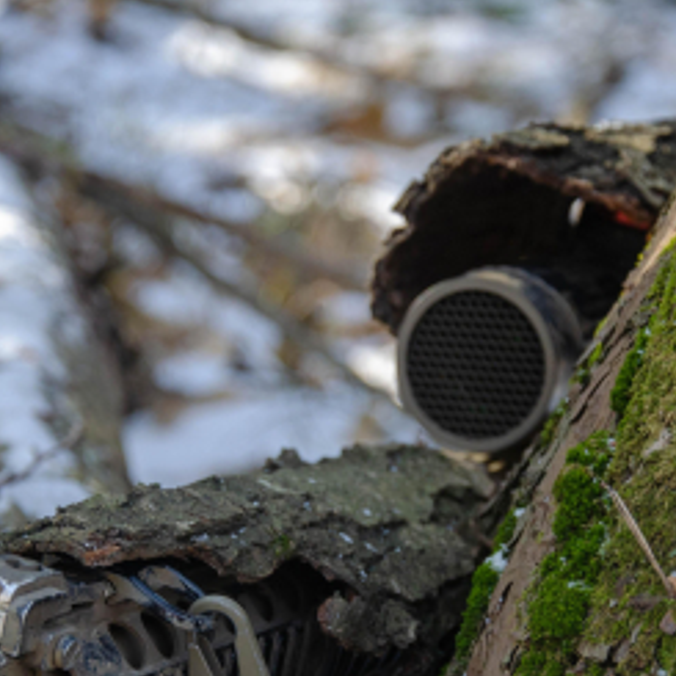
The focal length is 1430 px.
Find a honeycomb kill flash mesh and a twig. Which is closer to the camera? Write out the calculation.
Honeycomb kill flash mesh: pixel (475, 365), depth ~ 52.0 cm
Twig: pixel (235, 291), depth ~ 87.8 cm
Depths: 52.0 < 87.8
Closer to the camera: honeycomb kill flash mesh
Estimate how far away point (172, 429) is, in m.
0.898
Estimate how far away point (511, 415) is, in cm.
52.0
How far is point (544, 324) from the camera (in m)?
0.494
